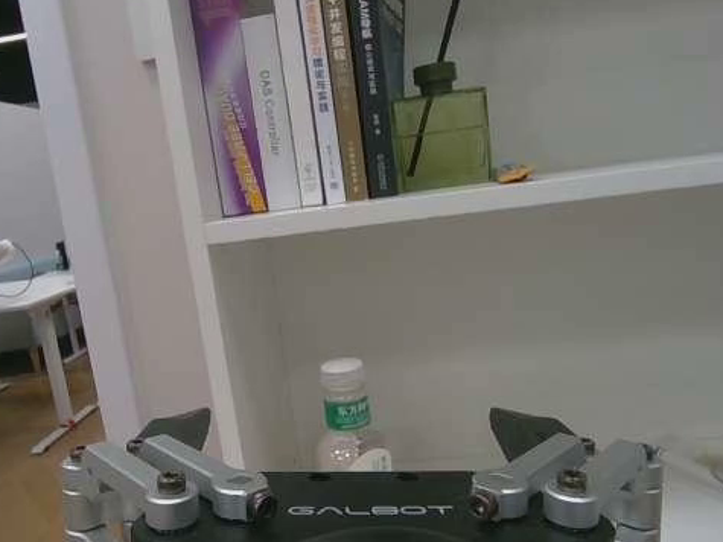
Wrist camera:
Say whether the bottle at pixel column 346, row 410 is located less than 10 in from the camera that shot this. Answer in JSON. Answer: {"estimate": false}
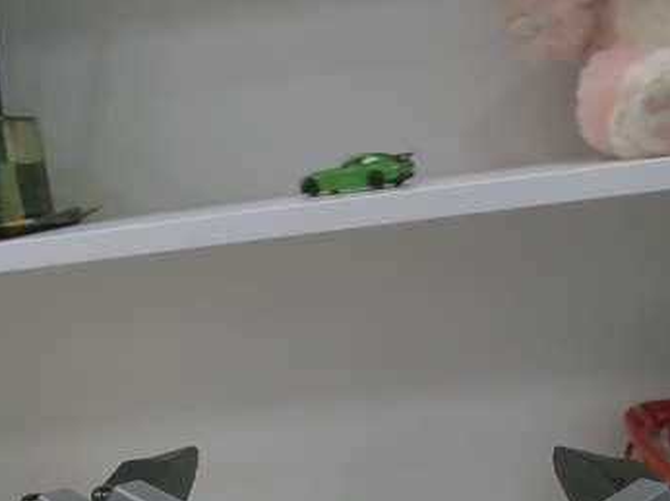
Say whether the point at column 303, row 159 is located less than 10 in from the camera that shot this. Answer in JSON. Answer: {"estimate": false}
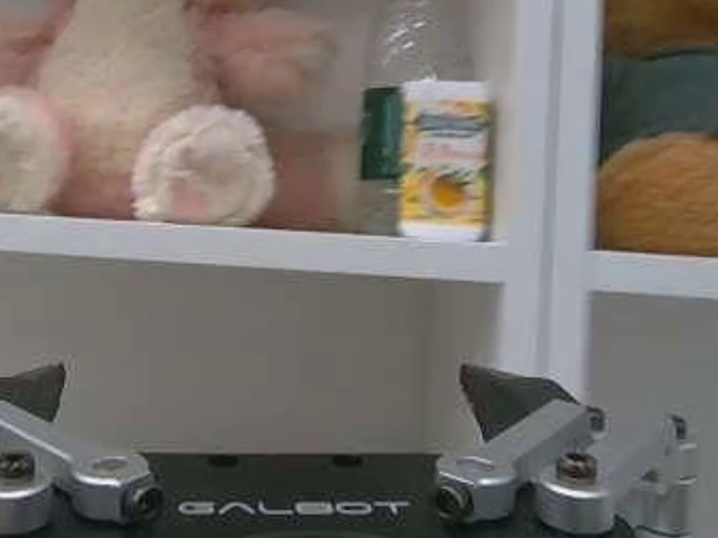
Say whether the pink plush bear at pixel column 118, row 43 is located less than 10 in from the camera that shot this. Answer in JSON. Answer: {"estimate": false}
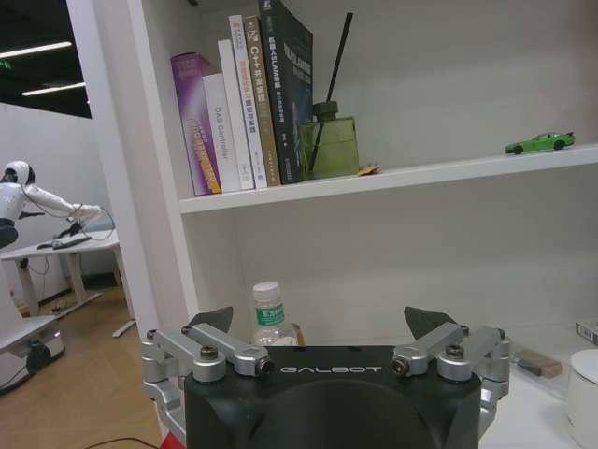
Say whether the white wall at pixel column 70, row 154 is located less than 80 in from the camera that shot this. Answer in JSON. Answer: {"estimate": false}
